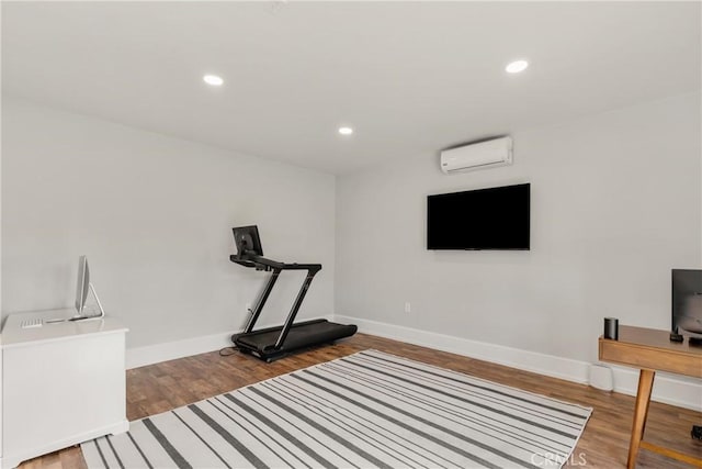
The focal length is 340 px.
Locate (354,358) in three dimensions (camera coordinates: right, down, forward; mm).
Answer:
(42, 1346, 3643)

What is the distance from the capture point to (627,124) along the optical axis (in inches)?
113

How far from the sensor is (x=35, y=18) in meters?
1.79

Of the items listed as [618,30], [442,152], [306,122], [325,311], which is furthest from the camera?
[325,311]

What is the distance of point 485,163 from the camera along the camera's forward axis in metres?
3.55

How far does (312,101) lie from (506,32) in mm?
1494

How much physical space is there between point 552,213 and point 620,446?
1.95 m

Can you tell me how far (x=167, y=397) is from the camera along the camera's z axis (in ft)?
8.71

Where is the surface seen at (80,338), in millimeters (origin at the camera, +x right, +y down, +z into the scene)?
(-1644, 634, 2039)

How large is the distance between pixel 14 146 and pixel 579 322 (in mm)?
5108

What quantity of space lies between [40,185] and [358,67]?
9.50 ft

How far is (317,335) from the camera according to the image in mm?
3959

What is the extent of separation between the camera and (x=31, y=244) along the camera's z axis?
283 centimetres

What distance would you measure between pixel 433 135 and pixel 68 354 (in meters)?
3.50

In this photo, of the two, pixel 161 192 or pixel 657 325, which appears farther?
pixel 161 192

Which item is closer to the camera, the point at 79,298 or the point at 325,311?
the point at 79,298

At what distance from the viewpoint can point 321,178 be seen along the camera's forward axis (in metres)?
5.21

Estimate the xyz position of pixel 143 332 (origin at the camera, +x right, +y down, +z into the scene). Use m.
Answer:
(-2.11, 0.99, 3.41)

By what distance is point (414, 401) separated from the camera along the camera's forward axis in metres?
2.60

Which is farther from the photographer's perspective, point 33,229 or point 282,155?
point 282,155

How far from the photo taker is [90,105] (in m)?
2.91

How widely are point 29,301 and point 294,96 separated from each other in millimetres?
2794

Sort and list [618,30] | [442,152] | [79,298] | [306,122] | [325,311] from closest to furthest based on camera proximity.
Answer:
1. [618,30]
2. [79,298]
3. [306,122]
4. [442,152]
5. [325,311]
